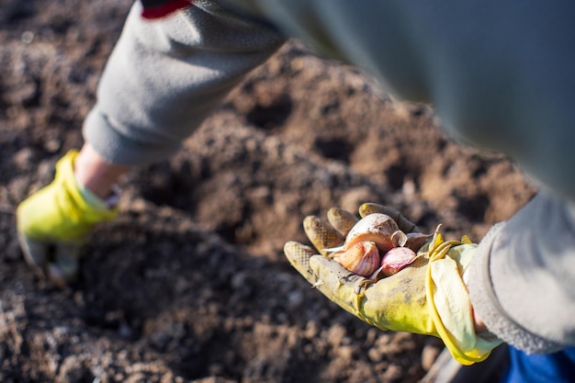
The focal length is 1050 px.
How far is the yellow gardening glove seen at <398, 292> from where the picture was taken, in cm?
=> Looks like 84.8 cm.
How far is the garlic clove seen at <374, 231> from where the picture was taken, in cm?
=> Estimated at 89.1 cm.
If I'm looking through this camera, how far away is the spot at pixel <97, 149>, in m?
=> 1.074 m.
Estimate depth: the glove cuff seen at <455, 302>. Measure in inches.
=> 31.8 in from the camera.
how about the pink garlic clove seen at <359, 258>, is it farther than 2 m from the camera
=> no
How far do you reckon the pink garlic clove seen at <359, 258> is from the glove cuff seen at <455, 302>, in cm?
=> 11.5 cm or so.
